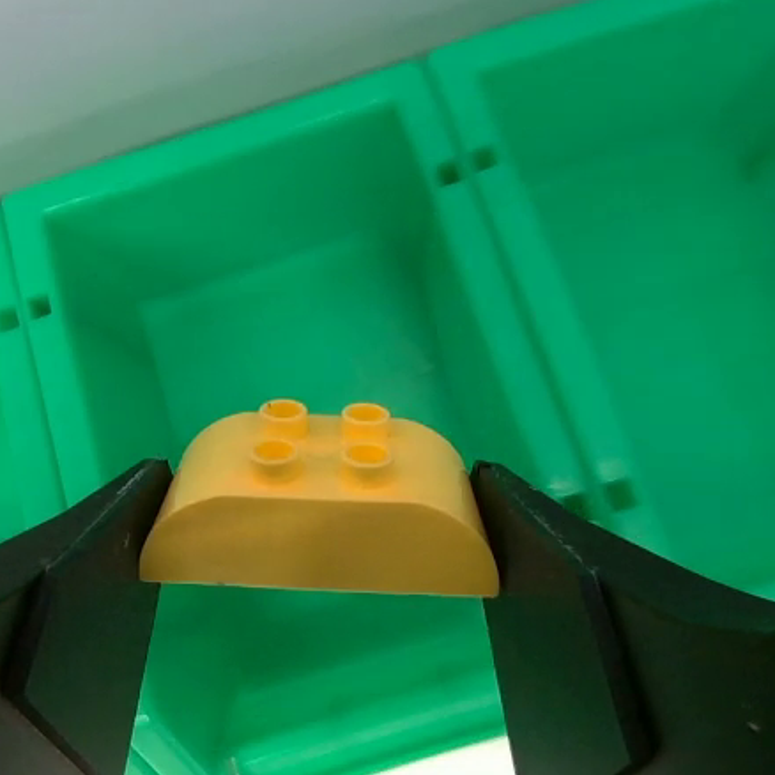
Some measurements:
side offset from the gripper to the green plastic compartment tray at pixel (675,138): Right 0.13 m.
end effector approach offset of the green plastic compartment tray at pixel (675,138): 0.14 m.
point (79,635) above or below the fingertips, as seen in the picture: Below.
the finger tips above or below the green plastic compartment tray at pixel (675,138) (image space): Below.
